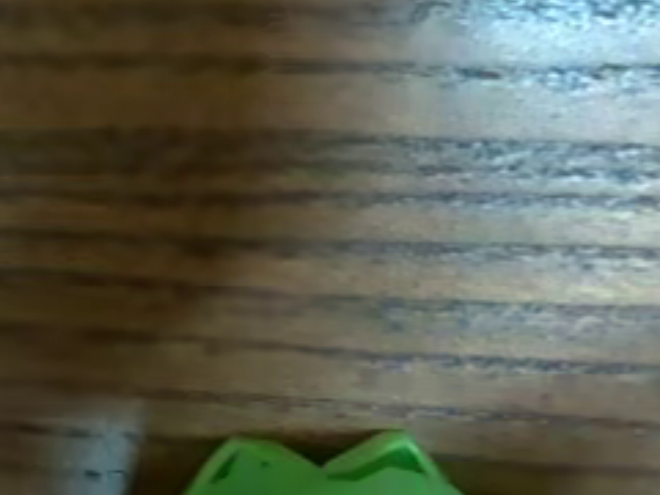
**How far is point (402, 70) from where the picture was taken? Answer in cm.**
8.1 cm

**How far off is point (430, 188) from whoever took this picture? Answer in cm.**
8.4 cm

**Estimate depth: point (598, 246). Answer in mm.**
86 mm

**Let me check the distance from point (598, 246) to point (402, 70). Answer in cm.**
2.5 cm

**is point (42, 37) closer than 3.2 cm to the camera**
no

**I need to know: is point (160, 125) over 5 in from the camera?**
no

